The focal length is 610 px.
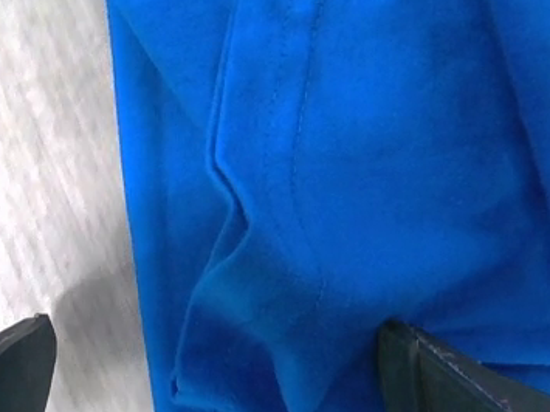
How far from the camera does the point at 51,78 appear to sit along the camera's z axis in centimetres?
14.8

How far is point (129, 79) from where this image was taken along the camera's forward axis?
0.469 ft

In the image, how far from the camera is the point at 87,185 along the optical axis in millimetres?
149

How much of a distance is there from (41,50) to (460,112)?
0.100 m

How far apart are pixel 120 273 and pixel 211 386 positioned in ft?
0.120

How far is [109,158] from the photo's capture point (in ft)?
0.489

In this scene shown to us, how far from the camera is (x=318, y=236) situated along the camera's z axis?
0.463ft

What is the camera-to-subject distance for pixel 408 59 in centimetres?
14.2

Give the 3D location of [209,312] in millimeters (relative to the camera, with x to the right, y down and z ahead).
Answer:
(-15, 25, 141)

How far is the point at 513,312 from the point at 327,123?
0.063 m

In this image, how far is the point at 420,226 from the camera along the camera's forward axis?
143 millimetres

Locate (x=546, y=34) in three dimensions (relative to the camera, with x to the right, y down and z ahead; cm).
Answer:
(5.7, -3.6, 13.7)

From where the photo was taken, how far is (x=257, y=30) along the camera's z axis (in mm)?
139

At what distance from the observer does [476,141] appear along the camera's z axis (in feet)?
0.471

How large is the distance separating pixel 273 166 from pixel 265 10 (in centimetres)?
3.4

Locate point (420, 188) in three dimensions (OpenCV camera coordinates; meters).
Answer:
(0.033, -0.004, 0.142)

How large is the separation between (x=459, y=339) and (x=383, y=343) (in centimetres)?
1.8
